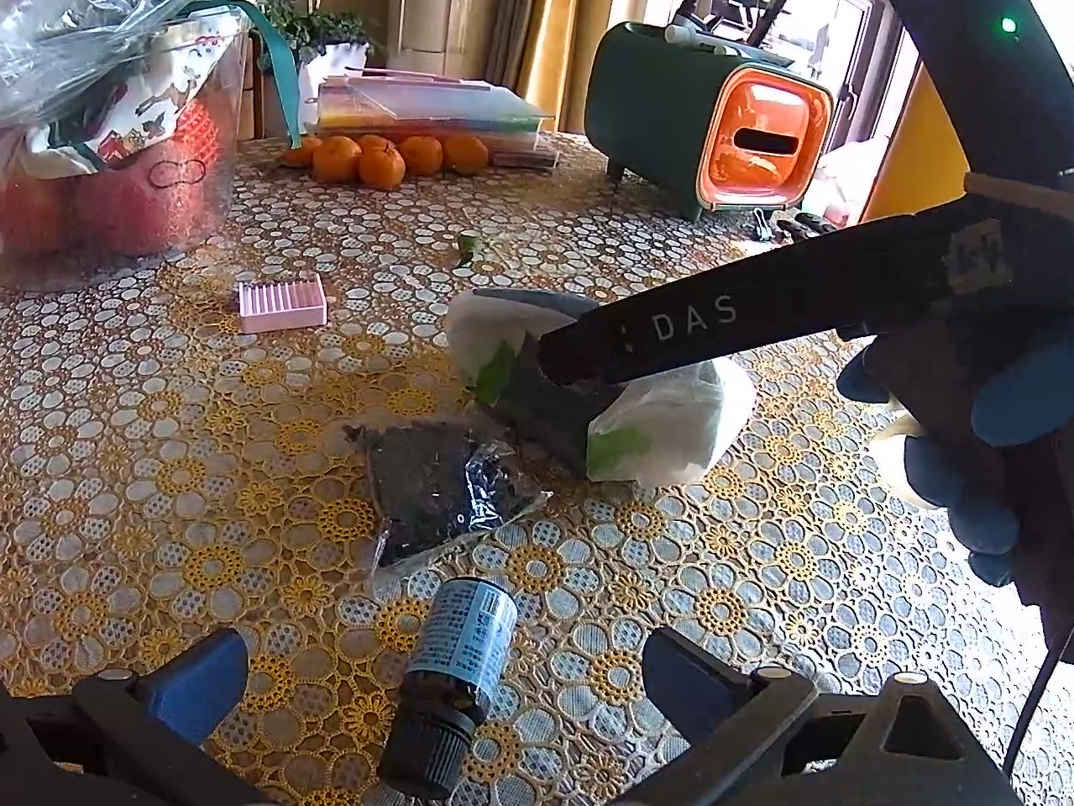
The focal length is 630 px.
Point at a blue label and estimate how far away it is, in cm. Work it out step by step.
Location: (454, 671)
Edges: (425, 620), (509, 649)
Size in the image = sqrt((509 - 425)**2 + (649 - 620)**2) = 89 px
True size ~ 2.4 cm
Distance from the camera = focal length * true size / size in the image = 630 * 2.4 / 89 = 17.0 cm
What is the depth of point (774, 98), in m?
0.384
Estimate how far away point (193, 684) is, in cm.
10.6
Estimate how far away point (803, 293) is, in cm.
13.5
